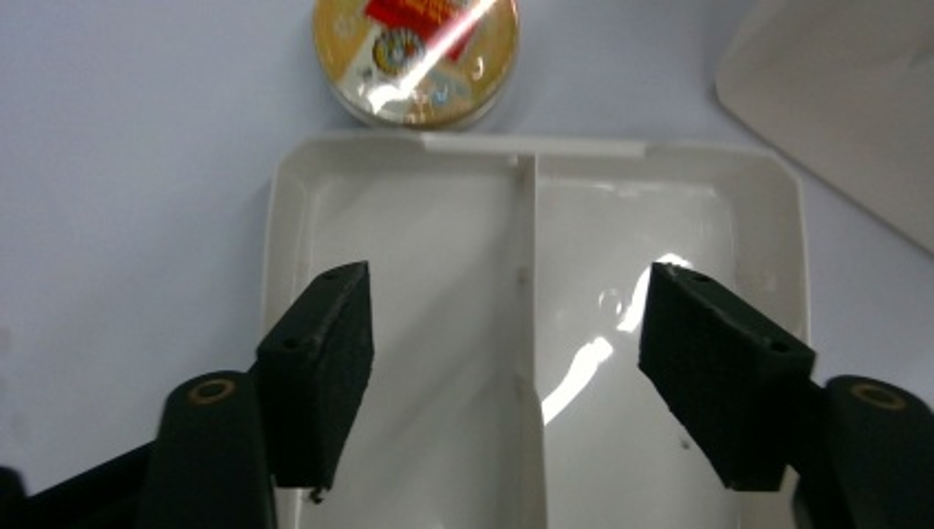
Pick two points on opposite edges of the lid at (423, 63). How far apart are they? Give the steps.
Physical size: about 6.4 cm
Edges: (322, 63), (512, 63)
Apparent size = 512 - 322 = 190 px
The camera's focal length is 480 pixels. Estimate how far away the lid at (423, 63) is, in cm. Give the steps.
Distance = focal length * physical size / apparent size = 480 * 6.4 / 190 = 16.2 cm
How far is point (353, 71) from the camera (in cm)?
16.0
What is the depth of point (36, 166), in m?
0.179
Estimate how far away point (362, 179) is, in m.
0.182
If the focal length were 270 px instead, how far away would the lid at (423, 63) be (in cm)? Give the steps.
Distance = focal length * physical size / apparent size = 270 * 6.4 / 190 = 9.1 cm
